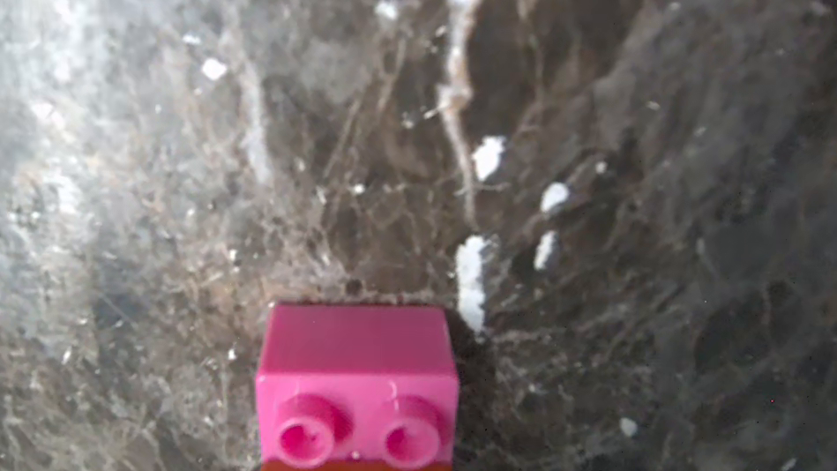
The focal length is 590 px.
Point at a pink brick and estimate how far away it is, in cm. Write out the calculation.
Pixel: (355, 385)
Opposite edges: (256, 385), (458, 387)
Apparent size = sqrt((458 - 256)^2 + (387 - 385)^2) = 202 px
Real size ≈ 3.2 cm
Depth = focal length * real size / apparent size = 590 * 3.2 / 202 = 9.3 cm
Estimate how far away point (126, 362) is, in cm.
11.8
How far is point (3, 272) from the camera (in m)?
0.111
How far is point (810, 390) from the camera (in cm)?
11.2
